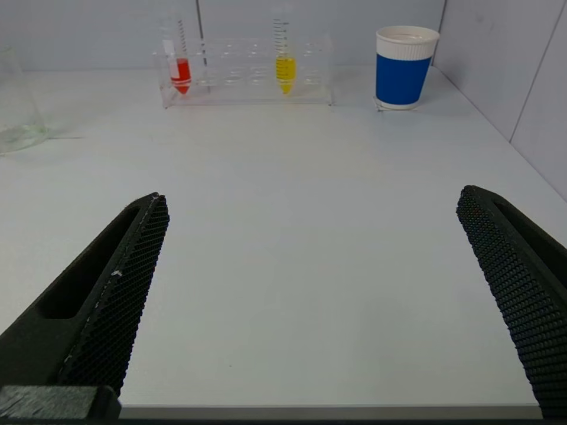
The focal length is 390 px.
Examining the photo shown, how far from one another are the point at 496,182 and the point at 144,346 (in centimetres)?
35.2

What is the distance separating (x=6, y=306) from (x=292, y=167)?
27.3 centimetres

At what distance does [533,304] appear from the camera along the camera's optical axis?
0.284 feet

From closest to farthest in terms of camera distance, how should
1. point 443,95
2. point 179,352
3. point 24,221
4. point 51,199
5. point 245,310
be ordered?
1. point 179,352
2. point 245,310
3. point 24,221
4. point 51,199
5. point 443,95

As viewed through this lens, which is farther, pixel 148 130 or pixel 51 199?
pixel 148 130

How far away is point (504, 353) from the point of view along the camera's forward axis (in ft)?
0.76

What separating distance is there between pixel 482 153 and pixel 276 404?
1.174 ft

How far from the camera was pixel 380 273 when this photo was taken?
28.8 cm

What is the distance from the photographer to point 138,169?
41.2 cm

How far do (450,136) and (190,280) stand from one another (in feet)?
1.15

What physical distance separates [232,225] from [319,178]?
0.11 metres

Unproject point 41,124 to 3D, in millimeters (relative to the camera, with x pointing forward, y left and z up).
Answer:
(468, 296, 108)

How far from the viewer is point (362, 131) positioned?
474mm

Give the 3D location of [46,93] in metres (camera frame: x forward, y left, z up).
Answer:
(0.597, 0.369, 0.185)

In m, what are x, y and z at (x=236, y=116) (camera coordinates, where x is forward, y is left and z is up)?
(0.511, 0.062, 0.127)

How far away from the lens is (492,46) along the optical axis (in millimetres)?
480

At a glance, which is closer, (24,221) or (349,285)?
(349,285)

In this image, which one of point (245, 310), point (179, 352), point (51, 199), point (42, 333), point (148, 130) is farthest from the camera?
point (148, 130)

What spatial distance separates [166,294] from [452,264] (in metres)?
0.21

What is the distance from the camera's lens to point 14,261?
304mm

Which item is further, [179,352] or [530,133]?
[530,133]

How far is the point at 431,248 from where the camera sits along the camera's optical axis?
1.012 feet

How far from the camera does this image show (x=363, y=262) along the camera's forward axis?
0.30 meters
